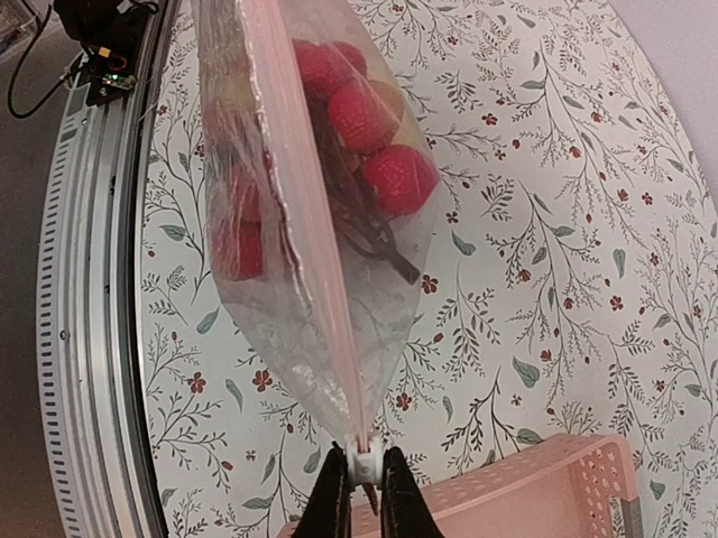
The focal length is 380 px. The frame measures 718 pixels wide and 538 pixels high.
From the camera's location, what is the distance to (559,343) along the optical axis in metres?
0.32

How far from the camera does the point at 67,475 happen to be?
0.927 feet

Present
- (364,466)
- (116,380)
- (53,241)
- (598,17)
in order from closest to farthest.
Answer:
1. (364,466)
2. (116,380)
3. (53,241)
4. (598,17)

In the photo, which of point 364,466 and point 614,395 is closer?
point 364,466

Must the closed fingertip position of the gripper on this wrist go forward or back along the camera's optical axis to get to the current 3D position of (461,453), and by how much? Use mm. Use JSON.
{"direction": "forward", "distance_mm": 204}

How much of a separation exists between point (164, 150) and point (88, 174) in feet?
0.36

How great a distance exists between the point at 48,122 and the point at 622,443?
2.449 ft

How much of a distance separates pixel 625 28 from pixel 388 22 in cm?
40.6

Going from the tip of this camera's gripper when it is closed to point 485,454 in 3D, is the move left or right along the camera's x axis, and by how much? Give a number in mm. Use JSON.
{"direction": "right", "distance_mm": 108}

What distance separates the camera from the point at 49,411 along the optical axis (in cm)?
30.0

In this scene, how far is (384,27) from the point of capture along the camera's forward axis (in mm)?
416

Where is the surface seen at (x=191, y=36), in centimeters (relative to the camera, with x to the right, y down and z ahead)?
(-23.1, -31.3, 42.1)

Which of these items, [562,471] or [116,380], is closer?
[562,471]

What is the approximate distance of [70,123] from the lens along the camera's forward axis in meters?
0.39

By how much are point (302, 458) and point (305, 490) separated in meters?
0.03

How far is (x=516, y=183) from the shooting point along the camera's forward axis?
1.180 ft

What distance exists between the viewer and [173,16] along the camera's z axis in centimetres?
44.1

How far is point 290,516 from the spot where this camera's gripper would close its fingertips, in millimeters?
262

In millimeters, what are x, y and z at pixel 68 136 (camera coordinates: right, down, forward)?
(-388, -173, 385)

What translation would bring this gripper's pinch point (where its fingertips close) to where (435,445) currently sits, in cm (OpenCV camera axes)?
(6.3, 10.2, 20.7)

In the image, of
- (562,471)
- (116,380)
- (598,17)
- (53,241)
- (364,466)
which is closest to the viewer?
(364,466)

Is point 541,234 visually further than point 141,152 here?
No

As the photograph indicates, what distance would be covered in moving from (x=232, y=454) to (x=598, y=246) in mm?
408

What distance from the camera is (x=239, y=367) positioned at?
0.32 metres

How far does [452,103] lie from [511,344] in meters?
0.26

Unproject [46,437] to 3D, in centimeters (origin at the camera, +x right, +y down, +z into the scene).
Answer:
(-34.7, 18.9, 29.2)

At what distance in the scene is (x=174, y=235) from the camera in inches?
13.72
